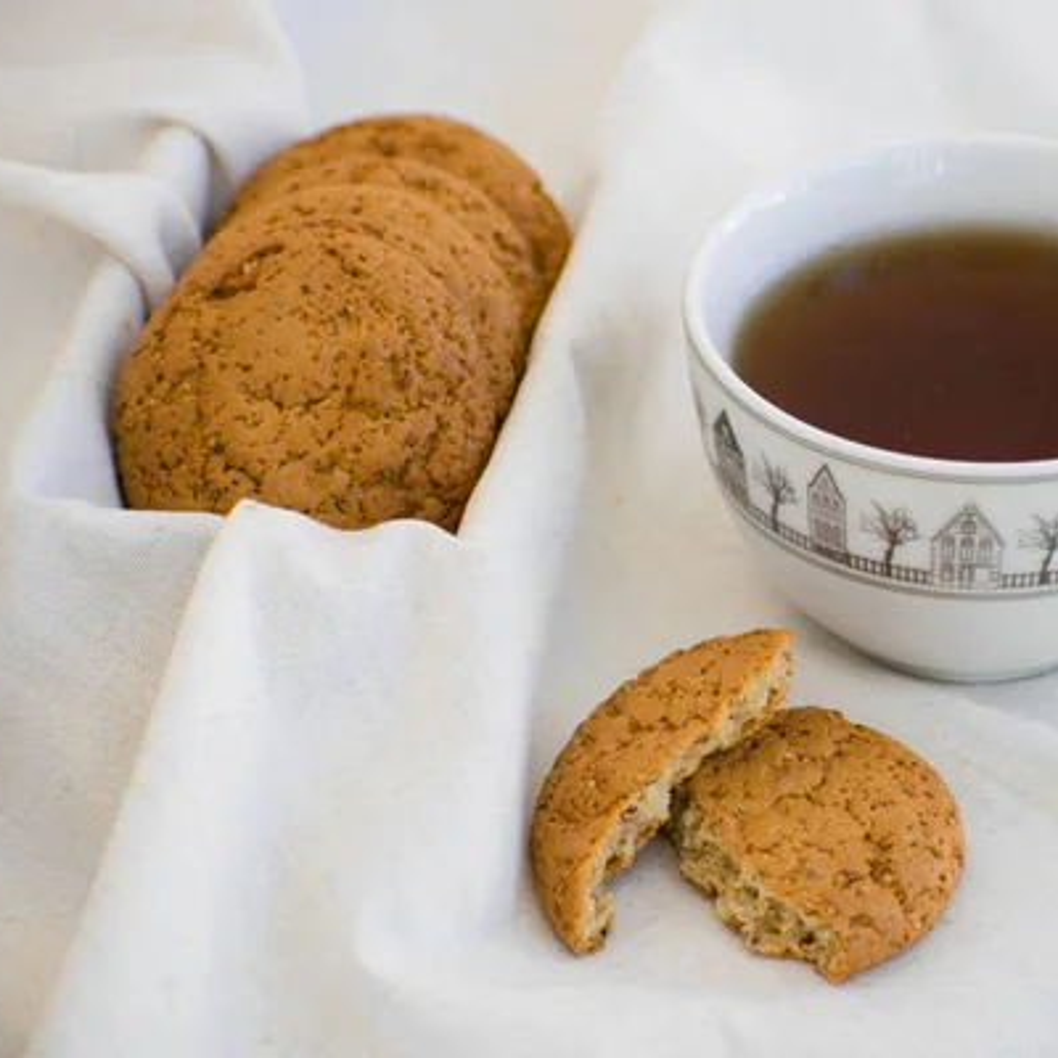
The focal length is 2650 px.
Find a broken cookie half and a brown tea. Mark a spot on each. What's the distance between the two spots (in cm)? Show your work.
Broken cookie half: pixel (644, 768), depth ≈ 42.1 cm
Brown tea: pixel (982, 345), depth ≈ 47.5 cm
Gap in the image plane ≈ 9.2 cm
Depth gap = 47.5 - 42.1 = 5.4 cm
Distance = √(gap in the image plane² + depth gap²) = √(9.2² + 5.4²) = 10.7 cm
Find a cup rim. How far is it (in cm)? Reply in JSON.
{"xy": [974, 466], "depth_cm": 42.0}
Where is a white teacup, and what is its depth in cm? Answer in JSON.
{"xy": [1003, 519], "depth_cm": 42.5}
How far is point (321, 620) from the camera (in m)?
0.422
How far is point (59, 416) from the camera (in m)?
0.454
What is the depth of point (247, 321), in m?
0.455
